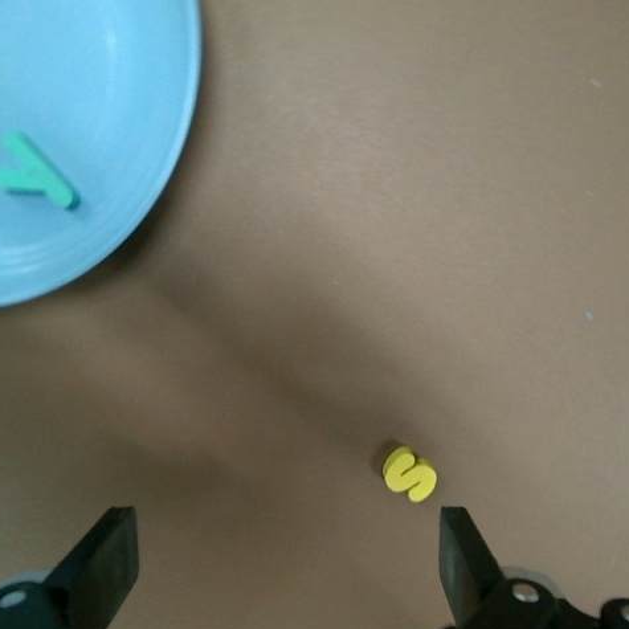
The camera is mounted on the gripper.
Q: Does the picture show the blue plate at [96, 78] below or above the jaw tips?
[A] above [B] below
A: [A]
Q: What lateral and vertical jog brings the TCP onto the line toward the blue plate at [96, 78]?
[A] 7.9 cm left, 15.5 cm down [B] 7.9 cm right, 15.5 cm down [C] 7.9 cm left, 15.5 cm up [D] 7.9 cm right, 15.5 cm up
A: [C]
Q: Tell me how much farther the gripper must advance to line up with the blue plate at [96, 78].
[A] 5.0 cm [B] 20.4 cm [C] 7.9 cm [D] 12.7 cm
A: [A]
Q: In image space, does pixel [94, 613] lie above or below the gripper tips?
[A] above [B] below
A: [B]
